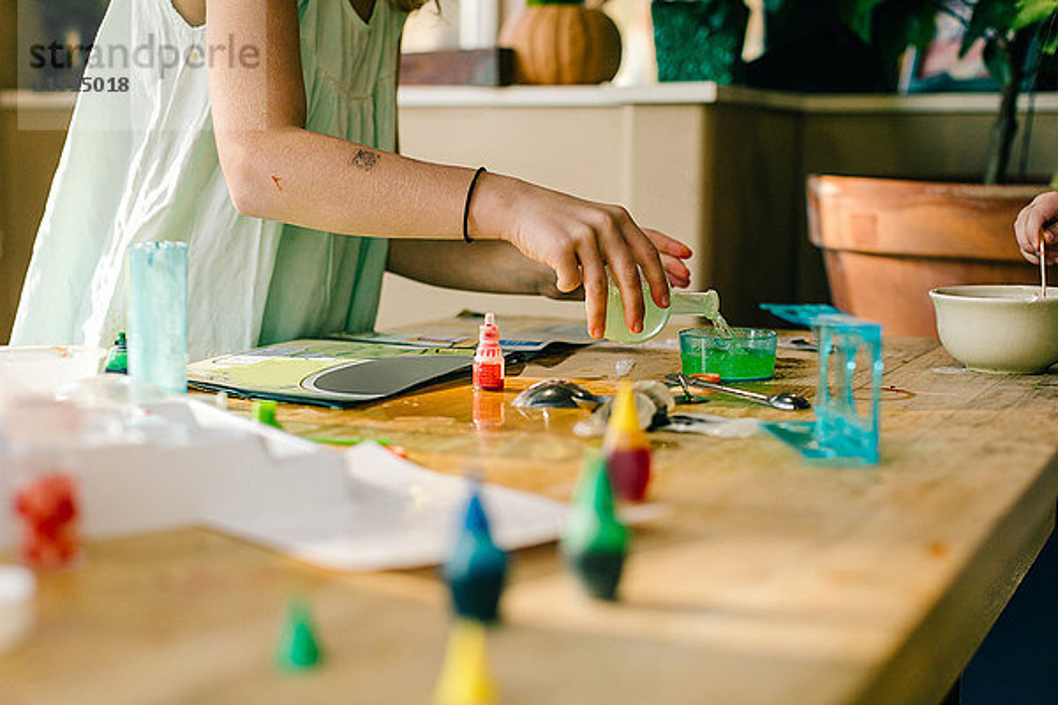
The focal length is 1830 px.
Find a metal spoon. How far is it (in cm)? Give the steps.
Position in the image: (745, 393)
Edge pixels: (665, 376), (810, 408)
Span in pixels = sqrt((810 - 665)**2 + (408 - 376)**2) = 148 px
Real span ~ 12.1 cm
Depth = focal length * real span / span in pixels = 1830 * 12.1 / 148 = 149.6 cm
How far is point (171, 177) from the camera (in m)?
1.870
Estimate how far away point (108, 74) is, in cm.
194.4
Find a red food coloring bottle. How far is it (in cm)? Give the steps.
Position in the image: (48, 520)
Edge pixels: (48, 474), (50, 566)
Span in pixels = sqrt((50 - 48)**2 + (566 - 474)**2) = 92 px
Real span ~ 5.3 cm
Depth = focal length * real span / span in pixels = 1830 * 5.3 / 92 = 105.4 cm
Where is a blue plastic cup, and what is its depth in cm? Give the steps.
Position in the image: (157, 314)
Edge pixels: (156, 242), (163, 390)
Span in pixels = sqrt((163 - 156)**2 + (390 - 242)**2) = 148 px
Real span ~ 11.5 cm
Depth = focal length * real span / span in pixels = 1830 * 11.5 / 148 = 142.2 cm
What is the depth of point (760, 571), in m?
1.066
